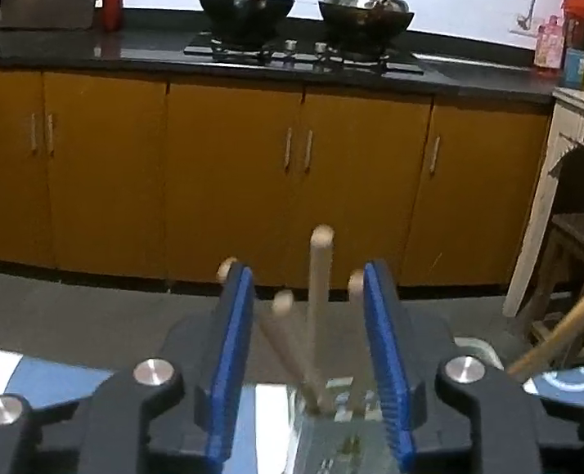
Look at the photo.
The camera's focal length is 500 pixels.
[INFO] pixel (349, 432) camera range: 27.3 centimeters.
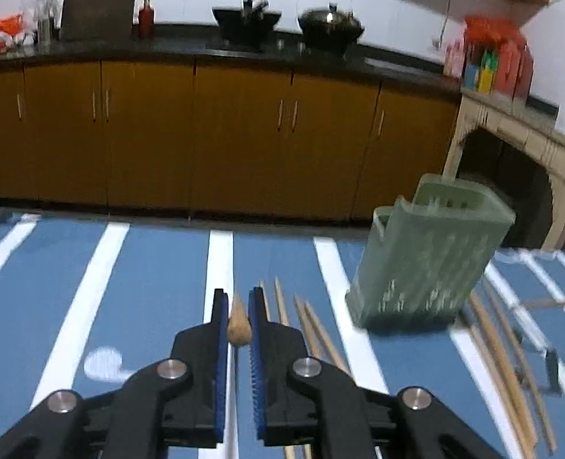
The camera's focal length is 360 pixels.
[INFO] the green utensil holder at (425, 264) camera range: 30.2 centimeters.
